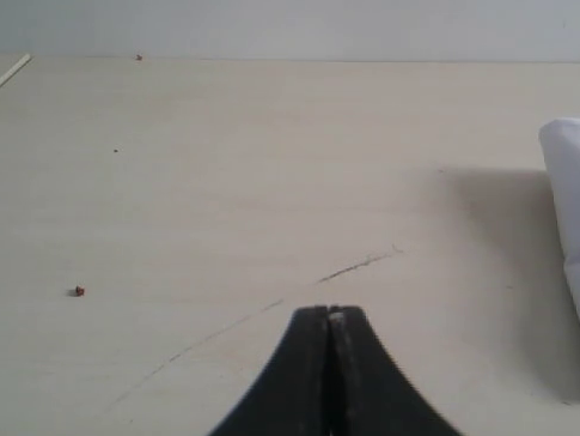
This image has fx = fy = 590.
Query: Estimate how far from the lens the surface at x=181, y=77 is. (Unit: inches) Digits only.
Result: 25.3
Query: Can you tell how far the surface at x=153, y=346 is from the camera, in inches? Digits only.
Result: 13.6
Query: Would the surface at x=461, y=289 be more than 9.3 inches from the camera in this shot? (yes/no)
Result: Yes
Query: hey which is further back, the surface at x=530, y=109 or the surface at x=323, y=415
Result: surface at x=530, y=109
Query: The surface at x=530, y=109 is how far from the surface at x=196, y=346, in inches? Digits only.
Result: 15.9
